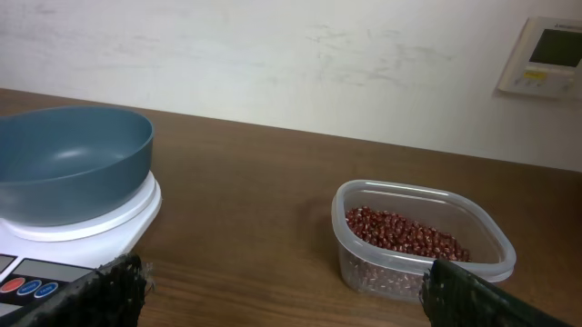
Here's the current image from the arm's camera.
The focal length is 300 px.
the scale at (51, 254) left/right from fingers: Left: 0.215 m.
fingertips to the scale at (51, 254) along approach axis: 0.133 m.
